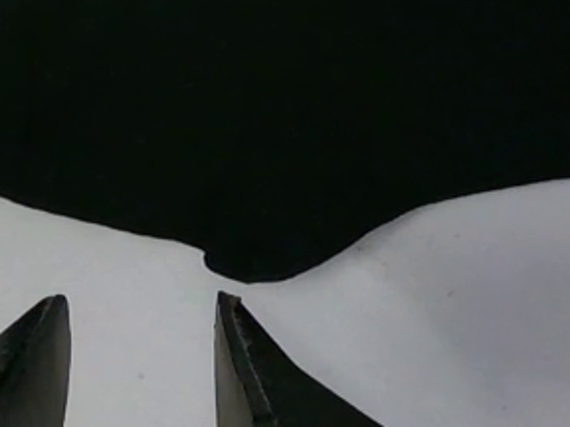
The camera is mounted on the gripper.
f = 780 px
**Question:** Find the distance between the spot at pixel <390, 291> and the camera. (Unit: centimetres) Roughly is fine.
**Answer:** 25cm.

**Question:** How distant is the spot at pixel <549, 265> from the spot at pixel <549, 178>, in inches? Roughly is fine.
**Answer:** 1in.

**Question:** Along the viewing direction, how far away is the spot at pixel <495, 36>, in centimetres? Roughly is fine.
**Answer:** 22cm.

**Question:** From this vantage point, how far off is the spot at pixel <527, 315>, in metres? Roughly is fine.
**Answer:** 0.25m.

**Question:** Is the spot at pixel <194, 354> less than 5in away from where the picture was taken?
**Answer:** No.

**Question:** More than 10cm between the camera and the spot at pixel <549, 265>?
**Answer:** Yes.

